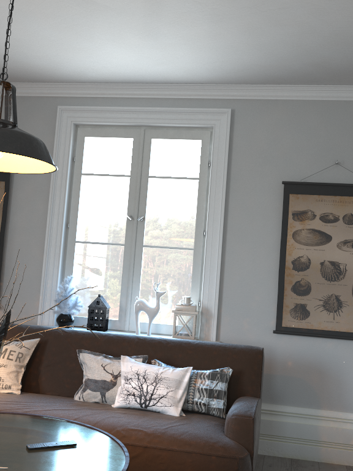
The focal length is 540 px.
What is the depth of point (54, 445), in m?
2.320
